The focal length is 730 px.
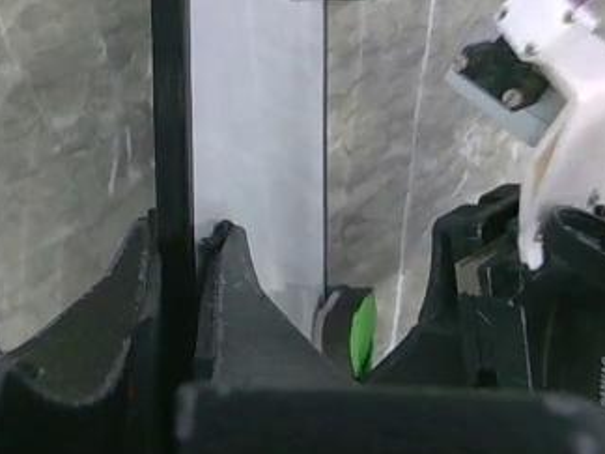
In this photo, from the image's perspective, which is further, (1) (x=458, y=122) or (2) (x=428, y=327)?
(1) (x=458, y=122)

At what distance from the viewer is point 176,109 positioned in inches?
4.62

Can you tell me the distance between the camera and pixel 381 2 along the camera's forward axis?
0.35m

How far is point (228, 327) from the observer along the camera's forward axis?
0.300 feet

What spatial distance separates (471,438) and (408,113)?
1.132 ft

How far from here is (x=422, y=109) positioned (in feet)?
1.23

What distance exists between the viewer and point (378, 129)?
1.186 feet

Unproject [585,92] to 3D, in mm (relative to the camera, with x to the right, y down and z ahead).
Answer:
(76, -37, 203)

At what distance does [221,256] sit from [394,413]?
0.287ft

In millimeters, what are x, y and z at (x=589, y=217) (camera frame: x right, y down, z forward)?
(84, -3, 225)

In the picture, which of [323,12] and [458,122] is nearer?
[323,12]

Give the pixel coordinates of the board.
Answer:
(256,17)

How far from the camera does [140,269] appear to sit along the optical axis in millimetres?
111

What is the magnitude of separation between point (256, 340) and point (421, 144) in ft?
0.99

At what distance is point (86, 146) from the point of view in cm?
28.5

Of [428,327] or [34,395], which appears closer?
[34,395]

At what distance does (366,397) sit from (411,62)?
346 mm

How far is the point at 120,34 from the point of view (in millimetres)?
283
